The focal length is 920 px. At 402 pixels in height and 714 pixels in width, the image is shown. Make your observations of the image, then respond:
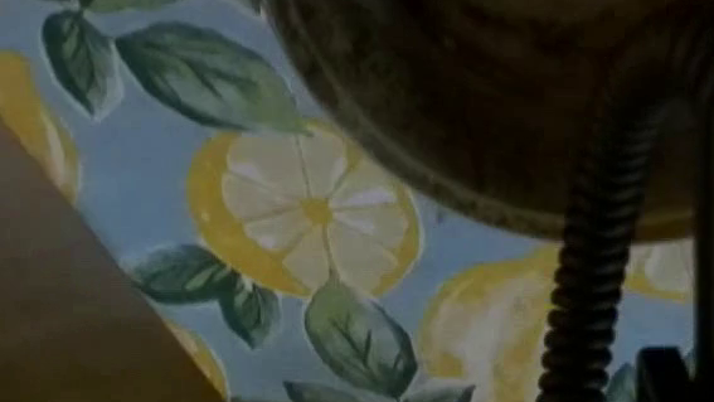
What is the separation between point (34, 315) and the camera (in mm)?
1430

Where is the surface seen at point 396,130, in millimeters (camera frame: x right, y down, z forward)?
(10, -18, 239)

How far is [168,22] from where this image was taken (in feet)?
0.949

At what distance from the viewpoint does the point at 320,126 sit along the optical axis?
0.982 feet

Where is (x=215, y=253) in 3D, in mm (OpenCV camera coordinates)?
(-48, 19, 337)

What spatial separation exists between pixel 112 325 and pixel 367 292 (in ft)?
3.768

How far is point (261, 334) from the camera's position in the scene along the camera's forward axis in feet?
1.166

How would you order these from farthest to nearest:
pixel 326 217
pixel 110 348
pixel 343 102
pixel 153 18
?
pixel 110 348
pixel 326 217
pixel 153 18
pixel 343 102

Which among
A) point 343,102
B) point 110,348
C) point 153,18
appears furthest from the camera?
point 110,348

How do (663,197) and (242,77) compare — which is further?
(242,77)

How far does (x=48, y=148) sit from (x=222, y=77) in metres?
0.068

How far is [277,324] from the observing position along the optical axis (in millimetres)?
352

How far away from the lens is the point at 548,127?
0.265m

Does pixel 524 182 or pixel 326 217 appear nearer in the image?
pixel 524 182

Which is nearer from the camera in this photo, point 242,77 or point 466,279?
point 242,77

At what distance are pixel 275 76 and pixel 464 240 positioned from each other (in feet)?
0.264

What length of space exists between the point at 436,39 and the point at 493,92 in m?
0.022

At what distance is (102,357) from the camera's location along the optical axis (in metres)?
1.459

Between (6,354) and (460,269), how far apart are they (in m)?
1.301

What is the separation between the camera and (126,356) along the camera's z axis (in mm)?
1452

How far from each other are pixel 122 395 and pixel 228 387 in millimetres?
1190

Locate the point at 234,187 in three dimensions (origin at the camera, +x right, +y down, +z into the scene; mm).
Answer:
(-39, -4, 319)

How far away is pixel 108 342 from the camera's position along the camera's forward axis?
4.723 ft
